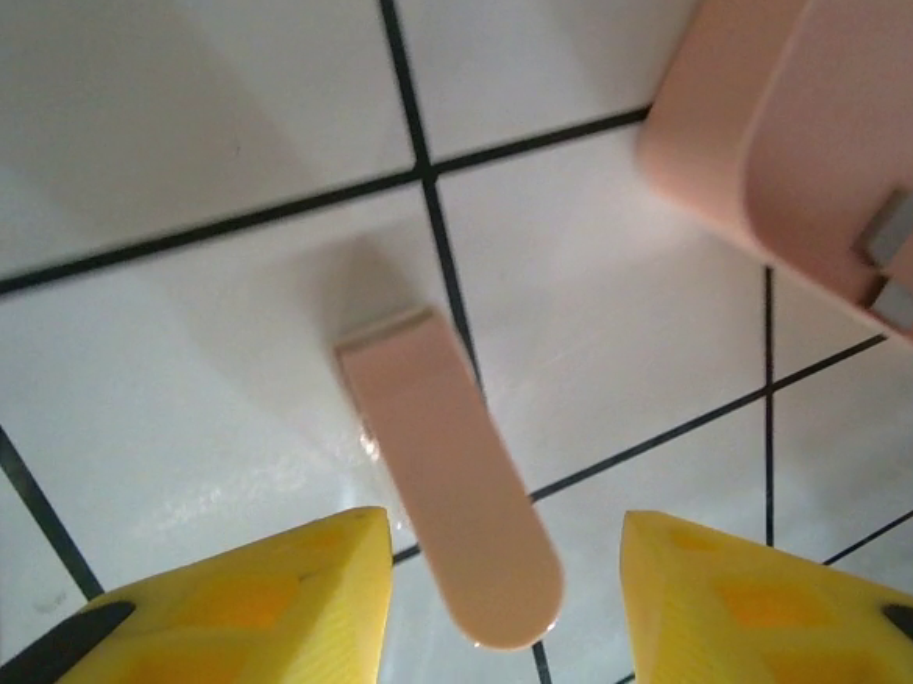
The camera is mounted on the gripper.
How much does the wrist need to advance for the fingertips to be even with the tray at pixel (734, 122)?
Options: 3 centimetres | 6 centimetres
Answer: 6 centimetres
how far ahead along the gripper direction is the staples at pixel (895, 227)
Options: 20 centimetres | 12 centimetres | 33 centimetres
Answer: 12 centimetres
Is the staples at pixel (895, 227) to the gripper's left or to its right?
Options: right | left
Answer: right
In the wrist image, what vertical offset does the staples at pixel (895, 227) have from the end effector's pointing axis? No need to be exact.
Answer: 1 centimetre up
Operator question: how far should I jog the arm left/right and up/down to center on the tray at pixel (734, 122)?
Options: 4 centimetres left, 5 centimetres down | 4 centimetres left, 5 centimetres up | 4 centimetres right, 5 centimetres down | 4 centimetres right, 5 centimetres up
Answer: 4 centimetres right, 5 centimetres up
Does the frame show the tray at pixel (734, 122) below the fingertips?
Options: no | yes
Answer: no
